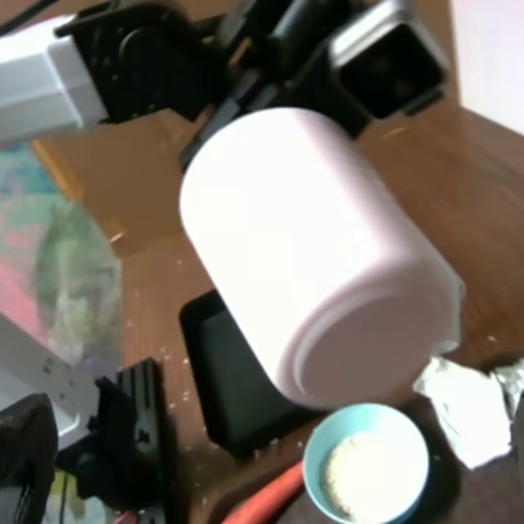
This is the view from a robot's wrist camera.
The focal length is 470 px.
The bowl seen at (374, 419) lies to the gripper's right.
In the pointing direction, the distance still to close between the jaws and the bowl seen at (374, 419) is 30.1 centimetres.
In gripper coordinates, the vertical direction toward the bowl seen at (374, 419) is down.
